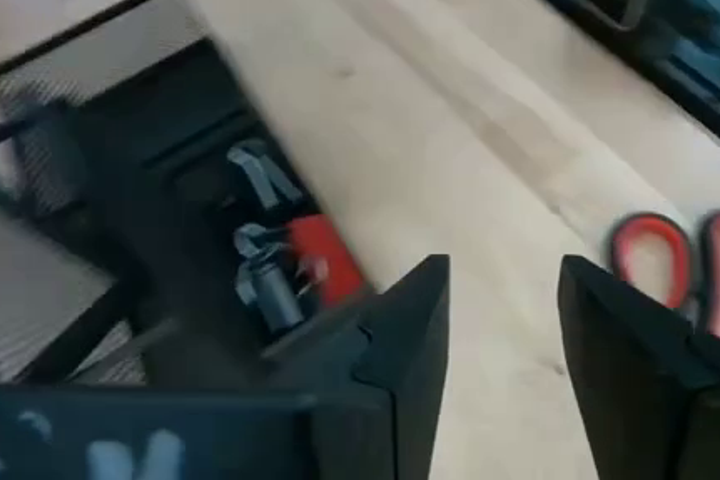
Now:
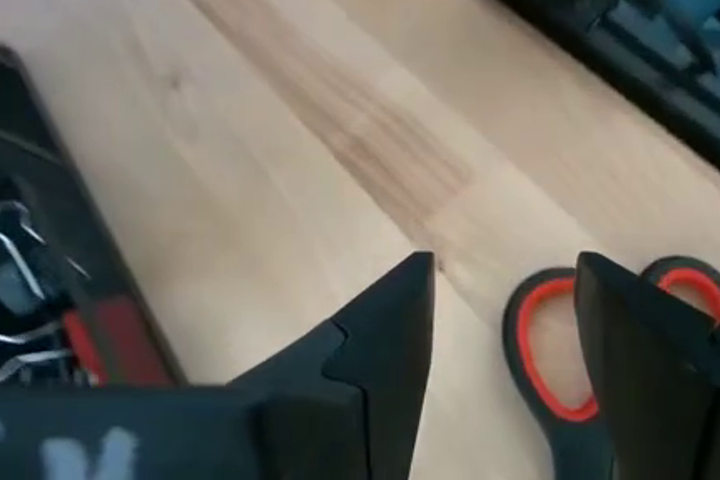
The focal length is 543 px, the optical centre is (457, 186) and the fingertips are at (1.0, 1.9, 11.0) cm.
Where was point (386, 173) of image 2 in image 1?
[514, 147]
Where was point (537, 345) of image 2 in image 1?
[627, 265]
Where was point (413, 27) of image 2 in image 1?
[530, 50]
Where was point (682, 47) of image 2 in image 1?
out of view
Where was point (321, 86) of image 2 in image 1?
[462, 85]
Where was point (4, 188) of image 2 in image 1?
[252, 129]
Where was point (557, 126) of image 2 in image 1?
[637, 124]
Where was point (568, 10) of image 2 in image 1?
[644, 45]
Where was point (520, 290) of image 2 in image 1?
[613, 228]
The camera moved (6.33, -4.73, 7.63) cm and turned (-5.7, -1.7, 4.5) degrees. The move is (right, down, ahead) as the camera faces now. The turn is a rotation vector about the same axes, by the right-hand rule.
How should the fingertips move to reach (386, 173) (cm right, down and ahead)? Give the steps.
In image 1: (514, 147)
Lens distortion: small
Without the rotation = (514, 147) rotated by (5.7, 1.7, -4.5) degrees = (526, 87)
Shift in x = 526 - 386 = 140 px
Pixels from centre = 526 - 457 = 69 px
Depth = (focal length · move right - pixels from centre · move ahead) / shift = (543 · 6.33 - 69 · 7.63) / 140 = (3437.19 - 526.47) / 140 = 2910.72 / 140 = 20.8 cm
Right of the camera = (x - centre x) · depth / focal length = (386 - 457) · 20.8 / 543 = -2.7 cm
Down from the camera = (y - centre y) · depth / focal length = (173 - 186) · 20.8 / 543 = -0.5 cm
Offset = (right, down, depth) - fingertips = (-2.7, -0.5, 20.8) - (1.0, 1.9, 11.0) = (-3.7, -2.4, 9.8) cm
Would the fingertips close on that exact spot? no
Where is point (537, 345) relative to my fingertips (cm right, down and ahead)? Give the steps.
In image 1: (627, 265)
Lens distortion: small
Without the rotation = (627, 265) rotated by (5.7, 1.7, -4.5) degrees = (647, 197)
Shift in y = 197 - 345 = -148 px
Pixels from centre = 197 - 186 = 11 px
Depth = (focal length · move down - pixels from centre · move ahead) / shift = (543 · (-4.73) - 11 · 7.63) / (-148) = (-2568.39 - 83.93) / (-148) = -2652.32 / (-148) = 17.9 cm
Right of the camera = (x - centre x) · depth / focal length = (537 - 457) · 17.9 / 543 = 2.6 cm
Down from the camera = (y - centre y) · depth / focal length = (345 - 186) · 17.9 / 543 = 5.2 cm
Offset = (right, down, depth) - fingertips = (2.6, 5.2, 17.9) - (1.0, 1.9, 11.0) = (1.6, 3.3, 6.9) cm
Would the fingertips close on that exact spot? no
